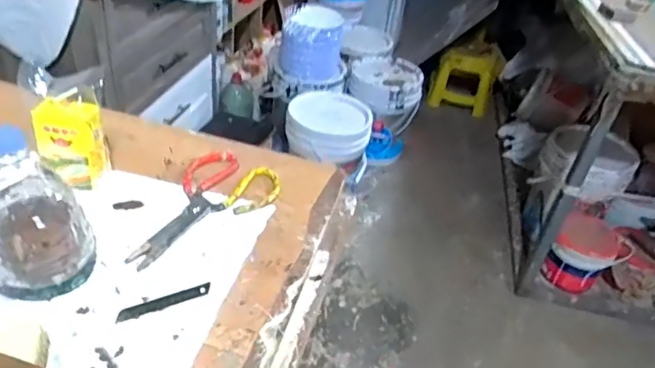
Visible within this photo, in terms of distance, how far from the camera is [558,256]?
1654 millimetres

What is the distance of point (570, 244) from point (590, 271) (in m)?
0.098

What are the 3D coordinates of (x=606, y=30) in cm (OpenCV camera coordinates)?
(76.7, -42.2, 145.4)

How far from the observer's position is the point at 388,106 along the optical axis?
6.645 ft

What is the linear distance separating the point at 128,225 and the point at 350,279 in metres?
1.131

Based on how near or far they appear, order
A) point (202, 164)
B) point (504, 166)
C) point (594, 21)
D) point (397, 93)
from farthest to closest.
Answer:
point (504, 166) > point (397, 93) > point (594, 21) > point (202, 164)

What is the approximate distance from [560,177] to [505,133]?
731mm

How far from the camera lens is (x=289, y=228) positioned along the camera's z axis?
66.4cm

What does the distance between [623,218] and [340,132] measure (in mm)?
962

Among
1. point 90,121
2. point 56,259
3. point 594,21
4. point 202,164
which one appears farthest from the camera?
point 594,21

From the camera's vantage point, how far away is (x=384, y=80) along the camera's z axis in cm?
210.4

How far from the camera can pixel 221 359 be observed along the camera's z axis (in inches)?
19.92

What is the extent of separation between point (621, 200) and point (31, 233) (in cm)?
166.5

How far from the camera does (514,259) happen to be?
1753mm

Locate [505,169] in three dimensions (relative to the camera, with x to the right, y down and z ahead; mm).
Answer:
(791, -65, 2344)

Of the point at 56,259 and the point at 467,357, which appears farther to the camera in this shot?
the point at 467,357

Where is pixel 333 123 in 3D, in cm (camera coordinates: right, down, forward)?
(2.1, -20.6, 179.9)

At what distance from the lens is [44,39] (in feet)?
4.082

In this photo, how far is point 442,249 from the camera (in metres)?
1.747

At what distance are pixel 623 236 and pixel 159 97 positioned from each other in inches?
59.54

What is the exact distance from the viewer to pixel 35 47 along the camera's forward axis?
1261mm

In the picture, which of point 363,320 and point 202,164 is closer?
point 202,164

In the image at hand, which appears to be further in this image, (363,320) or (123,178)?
(363,320)
